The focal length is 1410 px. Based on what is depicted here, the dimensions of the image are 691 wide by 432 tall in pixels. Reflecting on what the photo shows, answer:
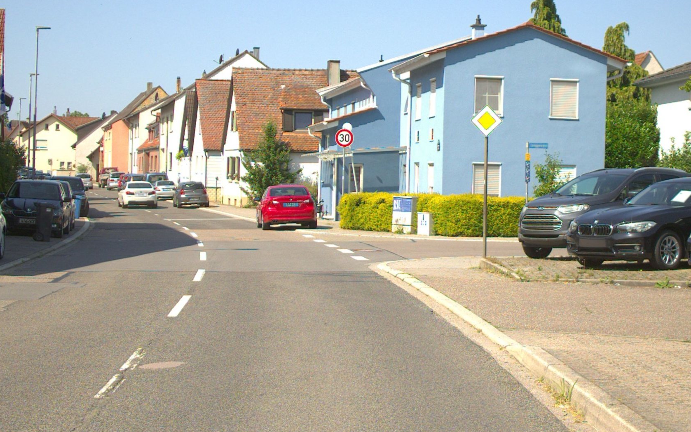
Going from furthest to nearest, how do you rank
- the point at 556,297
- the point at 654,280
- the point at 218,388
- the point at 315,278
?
the point at 315,278 > the point at 654,280 > the point at 556,297 > the point at 218,388

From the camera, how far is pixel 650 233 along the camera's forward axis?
21010mm

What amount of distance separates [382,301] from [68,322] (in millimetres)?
4379

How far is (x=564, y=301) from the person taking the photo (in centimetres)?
1724

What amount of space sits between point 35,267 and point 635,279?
1074 cm

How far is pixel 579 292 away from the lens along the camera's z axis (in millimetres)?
18694

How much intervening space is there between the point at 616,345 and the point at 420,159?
125 ft

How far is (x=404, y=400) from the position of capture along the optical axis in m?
9.78

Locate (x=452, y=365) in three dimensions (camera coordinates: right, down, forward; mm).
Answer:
(878, 1223, 11603)

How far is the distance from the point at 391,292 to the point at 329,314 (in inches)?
134

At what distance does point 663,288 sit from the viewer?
63.5ft

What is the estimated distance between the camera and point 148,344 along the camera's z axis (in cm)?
1309

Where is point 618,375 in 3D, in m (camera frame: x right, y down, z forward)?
(1.97, 1.14, 10.20)

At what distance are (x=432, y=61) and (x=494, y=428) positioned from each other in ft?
127

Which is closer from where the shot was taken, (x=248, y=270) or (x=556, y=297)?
(x=556, y=297)

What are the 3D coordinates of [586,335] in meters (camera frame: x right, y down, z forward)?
(2.32, 1.14, 13.56)

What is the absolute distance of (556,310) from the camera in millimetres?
16057

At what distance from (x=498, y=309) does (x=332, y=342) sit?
3537mm

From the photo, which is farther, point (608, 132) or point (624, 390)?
point (608, 132)

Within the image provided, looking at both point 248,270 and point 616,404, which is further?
point 248,270

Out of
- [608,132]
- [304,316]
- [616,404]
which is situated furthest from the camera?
[608,132]

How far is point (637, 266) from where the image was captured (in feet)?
72.6

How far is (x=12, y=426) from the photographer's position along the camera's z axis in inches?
349
